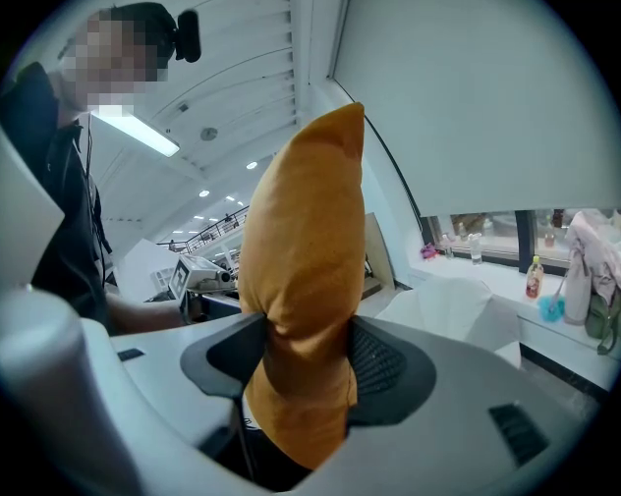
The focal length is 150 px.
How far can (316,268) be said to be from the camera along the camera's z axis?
0.093m

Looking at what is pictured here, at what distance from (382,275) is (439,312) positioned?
1.300 meters

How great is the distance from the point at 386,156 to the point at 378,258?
128.5 cm

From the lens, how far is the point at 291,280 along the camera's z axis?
94 millimetres

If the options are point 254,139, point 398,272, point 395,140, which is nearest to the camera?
point 395,140

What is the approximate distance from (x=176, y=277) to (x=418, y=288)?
1.211 metres

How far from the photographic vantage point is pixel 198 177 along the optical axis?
207.5 centimetres

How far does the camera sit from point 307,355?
94mm

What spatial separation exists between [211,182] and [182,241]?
209.9cm

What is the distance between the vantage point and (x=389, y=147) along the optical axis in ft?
3.791

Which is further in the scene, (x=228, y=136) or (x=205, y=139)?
(x=228, y=136)

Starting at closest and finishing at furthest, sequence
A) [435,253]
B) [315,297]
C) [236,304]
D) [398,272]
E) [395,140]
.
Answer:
1. [315,297]
2. [236,304]
3. [395,140]
4. [435,253]
5. [398,272]

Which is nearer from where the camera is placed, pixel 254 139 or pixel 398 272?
pixel 398 272

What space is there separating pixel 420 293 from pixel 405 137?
3.950 ft

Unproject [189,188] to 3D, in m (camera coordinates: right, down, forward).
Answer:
(-2.336, -1.144, 2.252)

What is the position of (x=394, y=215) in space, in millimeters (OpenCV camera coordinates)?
(795, -304, 1279)

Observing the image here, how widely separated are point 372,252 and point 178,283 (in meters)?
2.181

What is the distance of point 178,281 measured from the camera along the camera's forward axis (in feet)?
0.641

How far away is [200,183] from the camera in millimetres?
2231

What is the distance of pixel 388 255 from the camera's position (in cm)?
171.9

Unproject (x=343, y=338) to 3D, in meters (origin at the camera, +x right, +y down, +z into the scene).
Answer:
(0.024, 0.065, 0.097)

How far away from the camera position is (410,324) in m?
0.808

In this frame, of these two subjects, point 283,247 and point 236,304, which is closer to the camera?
point 283,247
